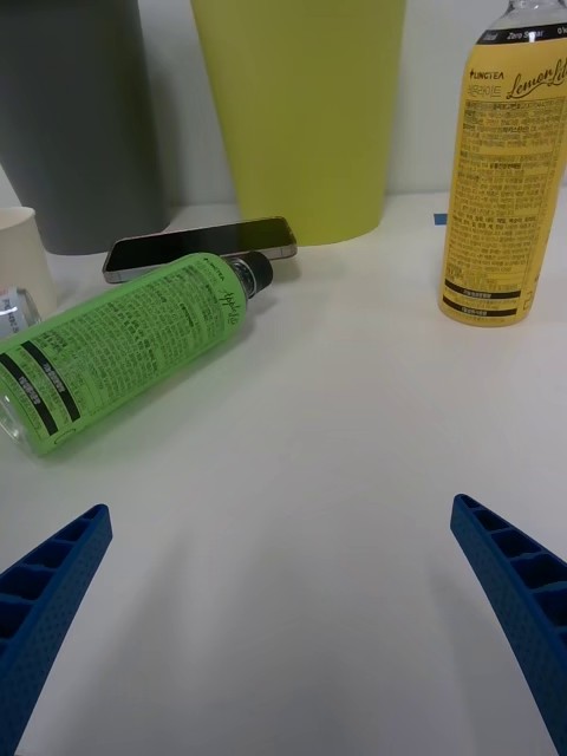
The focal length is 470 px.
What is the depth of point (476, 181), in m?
0.272
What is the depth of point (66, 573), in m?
0.111
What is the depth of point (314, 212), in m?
0.457
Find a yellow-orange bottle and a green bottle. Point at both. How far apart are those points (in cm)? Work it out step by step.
Yellow-orange bottle: at (510, 154), depth ≈ 25.4 cm
Green bottle: at (58, 379), depth ≈ 23.3 cm
Gap in the image plane ≈ 27.1 cm
Depth gap = 25.4 - 23.3 = 2.1 cm
Straight-line distance = √(gap in the image plane² + depth gap²) = √(27.1² + 2.1²) = 27.2 cm
